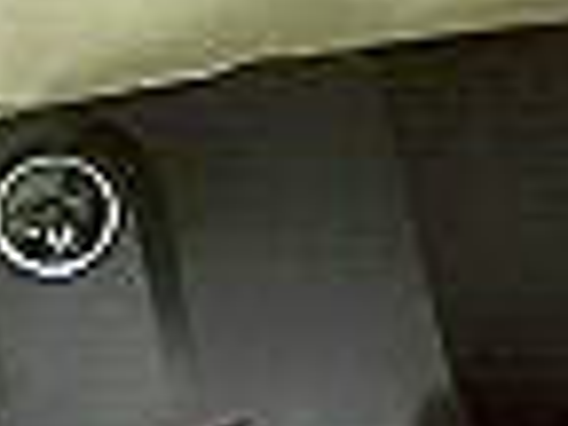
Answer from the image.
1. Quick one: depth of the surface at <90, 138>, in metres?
~0.341 m
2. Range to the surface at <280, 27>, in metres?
~0.652 m
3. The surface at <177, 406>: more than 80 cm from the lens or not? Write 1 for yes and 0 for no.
0
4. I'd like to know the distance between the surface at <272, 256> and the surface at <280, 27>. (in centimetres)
~35.1 cm
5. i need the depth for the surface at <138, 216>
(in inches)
~13.6 in
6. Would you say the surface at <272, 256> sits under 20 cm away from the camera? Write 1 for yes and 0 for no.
0
